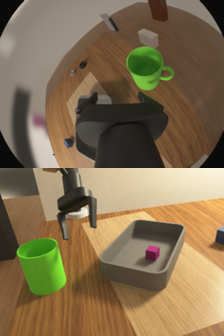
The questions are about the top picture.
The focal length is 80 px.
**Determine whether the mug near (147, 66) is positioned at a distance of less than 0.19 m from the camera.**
No.

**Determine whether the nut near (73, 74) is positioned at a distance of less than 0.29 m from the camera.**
No.

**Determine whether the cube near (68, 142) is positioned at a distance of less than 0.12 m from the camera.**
No.

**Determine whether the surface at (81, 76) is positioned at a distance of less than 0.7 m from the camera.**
Yes.

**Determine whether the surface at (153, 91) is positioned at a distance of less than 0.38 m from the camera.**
Yes.

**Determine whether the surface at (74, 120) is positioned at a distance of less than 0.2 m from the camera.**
No.

